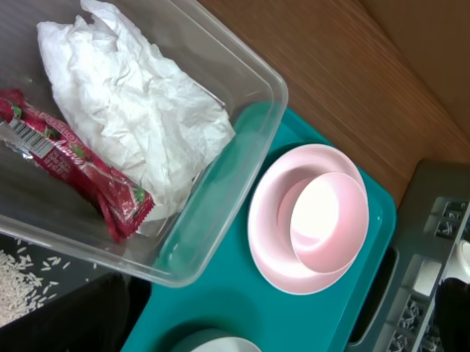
Measured along the approach axis, the fingertips are short of the white napkin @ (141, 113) by 195 mm.
The distance separating the pink plate @ (316, 159) from the fingertips is 320 mm.
To face the teal tray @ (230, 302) head-on, the hand should translate 61 mm to the left and 220 mm down.
The left-right offset of the white napkin with respect to the end effector is 120 mm to the left.
To grasp the dish rack @ (459, 206), the jaws have to slide right.
Compared with the jaws, the red wrapper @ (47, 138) is off to the left.
Along the tool axis, the red wrapper sits beyond the tool tip by 151 mm.
Counting only the direction the gripper points, the teal tray is ahead of the jaw tips by 195 mm.
